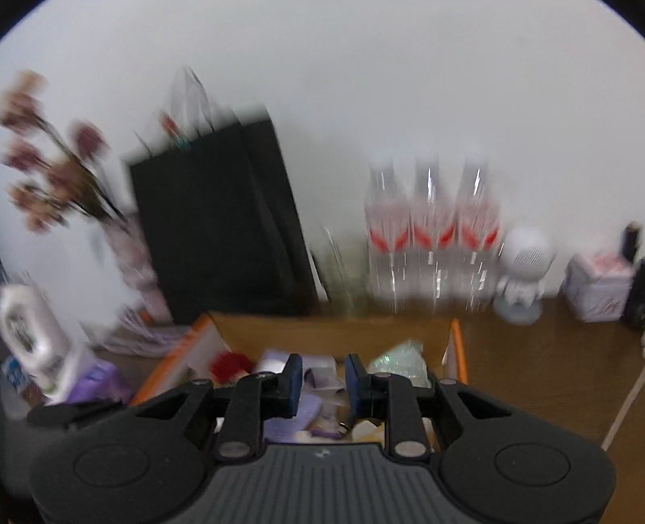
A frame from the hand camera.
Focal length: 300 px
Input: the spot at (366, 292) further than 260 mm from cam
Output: yes
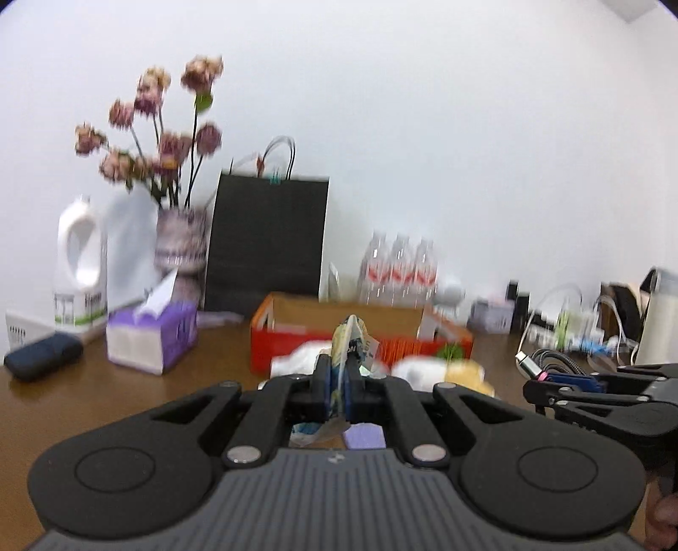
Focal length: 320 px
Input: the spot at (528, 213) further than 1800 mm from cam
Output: no
